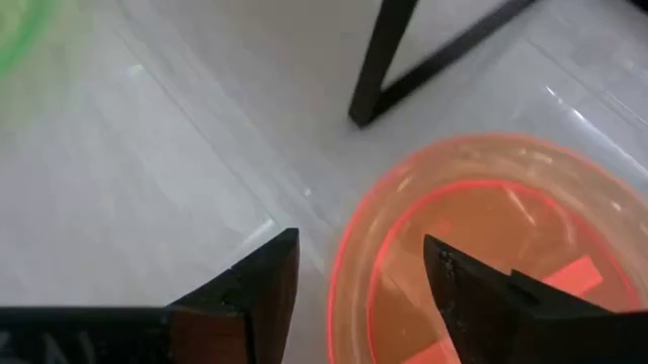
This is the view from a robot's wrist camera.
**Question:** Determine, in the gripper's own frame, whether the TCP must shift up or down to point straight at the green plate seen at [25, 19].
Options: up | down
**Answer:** up

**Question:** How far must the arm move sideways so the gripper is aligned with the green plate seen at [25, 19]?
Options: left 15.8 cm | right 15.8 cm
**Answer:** left 15.8 cm

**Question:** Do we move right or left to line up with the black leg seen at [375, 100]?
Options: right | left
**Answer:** right

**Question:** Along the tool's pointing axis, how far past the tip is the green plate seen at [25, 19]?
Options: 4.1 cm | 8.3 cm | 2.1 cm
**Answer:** 8.3 cm

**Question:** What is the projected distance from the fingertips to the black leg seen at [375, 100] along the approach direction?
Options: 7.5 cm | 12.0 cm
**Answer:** 7.5 cm

